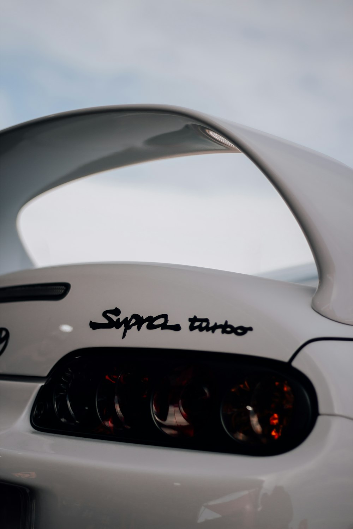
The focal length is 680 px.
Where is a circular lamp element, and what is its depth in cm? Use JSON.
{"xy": [259, 410], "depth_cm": 100.6}
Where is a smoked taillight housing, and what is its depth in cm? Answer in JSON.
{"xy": [177, 400], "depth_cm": 105.5}
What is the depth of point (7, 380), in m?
1.204
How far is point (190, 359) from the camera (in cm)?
105.9
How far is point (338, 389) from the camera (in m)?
0.974
